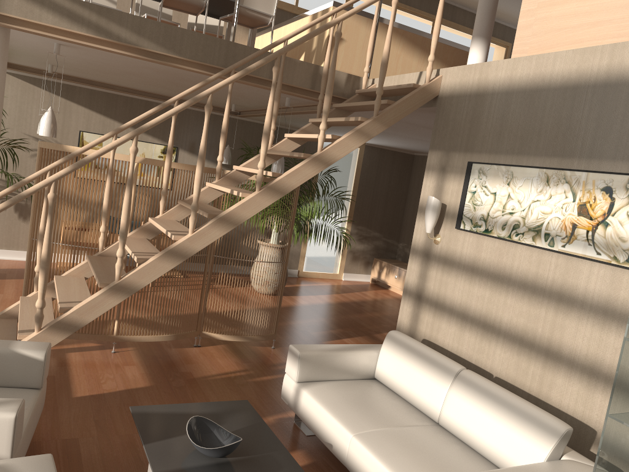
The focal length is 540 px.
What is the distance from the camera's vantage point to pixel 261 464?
2.65m

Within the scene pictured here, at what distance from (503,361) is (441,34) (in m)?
7.58

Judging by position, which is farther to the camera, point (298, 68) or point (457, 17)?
point (457, 17)

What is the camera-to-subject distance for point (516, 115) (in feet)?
11.7

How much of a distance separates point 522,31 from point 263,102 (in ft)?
11.2

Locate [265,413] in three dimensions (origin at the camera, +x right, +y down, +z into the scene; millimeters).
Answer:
(-352, 1266, 3877)

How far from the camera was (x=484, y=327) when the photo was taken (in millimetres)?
3632

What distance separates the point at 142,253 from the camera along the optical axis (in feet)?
12.1

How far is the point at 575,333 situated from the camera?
305 centimetres

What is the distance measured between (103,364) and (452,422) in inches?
106

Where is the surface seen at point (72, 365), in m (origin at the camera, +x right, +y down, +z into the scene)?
(-1.84, 0.99, 4.15)

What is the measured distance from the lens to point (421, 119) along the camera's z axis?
5142 millimetres

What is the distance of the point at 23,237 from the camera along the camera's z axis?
7181 millimetres

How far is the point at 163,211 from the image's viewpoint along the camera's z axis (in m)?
4.38

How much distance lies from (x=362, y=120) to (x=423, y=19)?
6235mm

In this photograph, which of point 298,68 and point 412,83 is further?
point 298,68

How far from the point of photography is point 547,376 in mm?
3179

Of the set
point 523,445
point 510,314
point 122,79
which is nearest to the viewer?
point 523,445

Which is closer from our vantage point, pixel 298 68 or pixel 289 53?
pixel 298 68

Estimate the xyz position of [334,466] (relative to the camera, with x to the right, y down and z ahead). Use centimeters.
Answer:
(12, 140, 332)

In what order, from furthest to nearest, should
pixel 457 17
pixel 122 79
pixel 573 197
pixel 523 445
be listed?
pixel 457 17 > pixel 122 79 > pixel 573 197 > pixel 523 445

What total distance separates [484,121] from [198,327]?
3027 mm

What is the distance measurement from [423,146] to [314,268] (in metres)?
2.77
